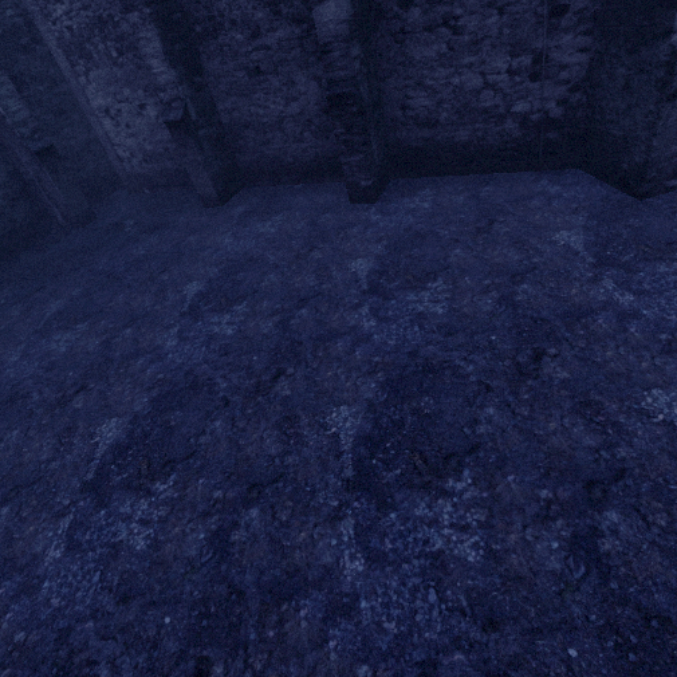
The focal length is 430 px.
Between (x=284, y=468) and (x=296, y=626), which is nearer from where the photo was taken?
(x=296, y=626)

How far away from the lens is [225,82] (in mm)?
9832

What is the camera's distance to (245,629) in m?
3.75

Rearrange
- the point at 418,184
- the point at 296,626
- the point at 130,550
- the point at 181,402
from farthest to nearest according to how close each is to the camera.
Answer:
the point at 418,184 → the point at 181,402 → the point at 130,550 → the point at 296,626

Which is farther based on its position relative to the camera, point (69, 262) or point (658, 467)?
point (69, 262)

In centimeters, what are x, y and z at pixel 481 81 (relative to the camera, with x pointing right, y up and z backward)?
(267, 482, -798)

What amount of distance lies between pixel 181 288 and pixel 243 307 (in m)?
1.79

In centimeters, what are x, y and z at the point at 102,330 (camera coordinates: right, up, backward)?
(-441, 16, -784)

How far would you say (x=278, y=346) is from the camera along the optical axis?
253 inches

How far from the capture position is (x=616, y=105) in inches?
277

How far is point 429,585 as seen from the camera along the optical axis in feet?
12.2

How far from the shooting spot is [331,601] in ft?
12.4

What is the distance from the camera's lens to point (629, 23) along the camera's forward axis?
20.7 feet

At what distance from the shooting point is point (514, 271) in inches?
257

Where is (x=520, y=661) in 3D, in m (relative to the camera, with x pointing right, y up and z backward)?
(1.32, -2.34, -3.25)

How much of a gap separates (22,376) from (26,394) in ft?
2.09

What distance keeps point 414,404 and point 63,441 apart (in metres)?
4.85

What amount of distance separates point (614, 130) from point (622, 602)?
712 centimetres

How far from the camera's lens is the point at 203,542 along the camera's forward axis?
14.4ft

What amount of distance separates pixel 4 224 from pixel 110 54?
17.7ft

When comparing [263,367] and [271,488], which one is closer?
[271,488]

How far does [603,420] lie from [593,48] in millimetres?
6367

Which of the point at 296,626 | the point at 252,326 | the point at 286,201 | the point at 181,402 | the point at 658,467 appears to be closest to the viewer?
the point at 296,626
